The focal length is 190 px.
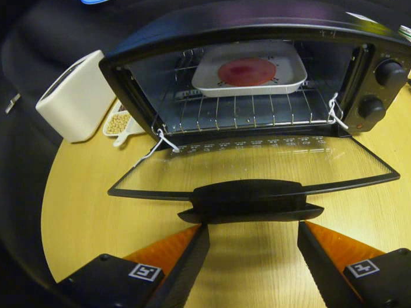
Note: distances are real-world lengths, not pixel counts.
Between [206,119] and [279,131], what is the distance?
105 mm

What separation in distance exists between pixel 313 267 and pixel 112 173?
0.352 metres

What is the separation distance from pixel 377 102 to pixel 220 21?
0.207 m

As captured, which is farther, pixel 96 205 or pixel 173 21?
pixel 96 205

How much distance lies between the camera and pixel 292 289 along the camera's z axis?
160 millimetres

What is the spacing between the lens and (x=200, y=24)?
0.433ft

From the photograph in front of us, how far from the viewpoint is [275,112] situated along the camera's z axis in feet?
0.798

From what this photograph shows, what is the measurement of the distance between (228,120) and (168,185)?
14.0 cm

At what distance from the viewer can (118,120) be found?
389 mm

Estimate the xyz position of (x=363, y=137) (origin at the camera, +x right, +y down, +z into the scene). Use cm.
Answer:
(25.1, -2.9, 22.9)

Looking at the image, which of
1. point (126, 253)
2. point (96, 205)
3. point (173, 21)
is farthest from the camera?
point (96, 205)

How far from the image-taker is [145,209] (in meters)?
0.278

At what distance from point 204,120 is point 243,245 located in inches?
7.96

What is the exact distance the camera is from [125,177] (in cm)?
31.8

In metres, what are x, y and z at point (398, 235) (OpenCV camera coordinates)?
(0.251, 0.141, 0.135)

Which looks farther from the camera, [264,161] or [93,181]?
[93,181]

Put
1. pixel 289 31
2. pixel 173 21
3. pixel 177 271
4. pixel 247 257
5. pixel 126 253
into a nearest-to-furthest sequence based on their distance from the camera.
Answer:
pixel 177 271
pixel 289 31
pixel 173 21
pixel 247 257
pixel 126 253

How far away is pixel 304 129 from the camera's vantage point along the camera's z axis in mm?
235

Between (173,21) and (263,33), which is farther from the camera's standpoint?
(173,21)

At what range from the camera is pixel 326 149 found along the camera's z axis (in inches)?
9.33

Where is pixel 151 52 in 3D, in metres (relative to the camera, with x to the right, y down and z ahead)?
(-0.054, -0.101, 0.145)

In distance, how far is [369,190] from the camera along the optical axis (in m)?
0.187

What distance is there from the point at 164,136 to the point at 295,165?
196 millimetres
